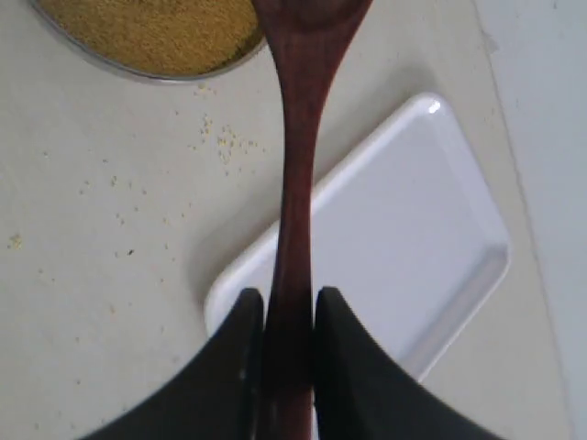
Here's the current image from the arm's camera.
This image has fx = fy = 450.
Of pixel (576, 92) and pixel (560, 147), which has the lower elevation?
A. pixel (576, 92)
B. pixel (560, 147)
B.
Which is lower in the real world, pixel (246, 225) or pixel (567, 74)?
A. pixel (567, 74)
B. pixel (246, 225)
B.
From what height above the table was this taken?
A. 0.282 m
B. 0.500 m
A.
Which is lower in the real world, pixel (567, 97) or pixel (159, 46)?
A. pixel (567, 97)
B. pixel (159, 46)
B.
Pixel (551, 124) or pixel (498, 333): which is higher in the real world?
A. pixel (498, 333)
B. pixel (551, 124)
B.
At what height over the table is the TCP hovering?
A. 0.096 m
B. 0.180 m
B.
